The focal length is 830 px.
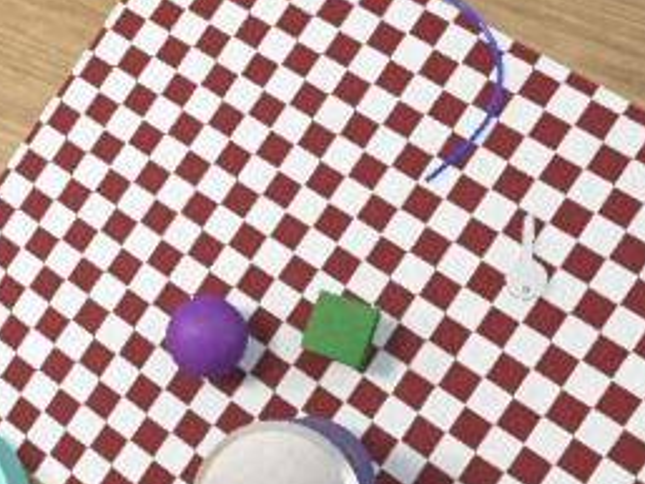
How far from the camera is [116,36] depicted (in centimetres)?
48.4

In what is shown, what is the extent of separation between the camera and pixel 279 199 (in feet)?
1.49

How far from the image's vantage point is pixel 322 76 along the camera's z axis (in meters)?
0.47

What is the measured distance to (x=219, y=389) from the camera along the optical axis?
17.22 inches

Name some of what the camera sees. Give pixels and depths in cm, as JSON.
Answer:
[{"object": "cube", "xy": [340, 329], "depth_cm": 40.7}, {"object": "key", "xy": [525, 269], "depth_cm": 43.0}, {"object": "ball", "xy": [207, 337], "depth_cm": 40.1}]

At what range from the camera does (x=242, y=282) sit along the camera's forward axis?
1.468 ft

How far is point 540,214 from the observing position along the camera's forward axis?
1.439 feet
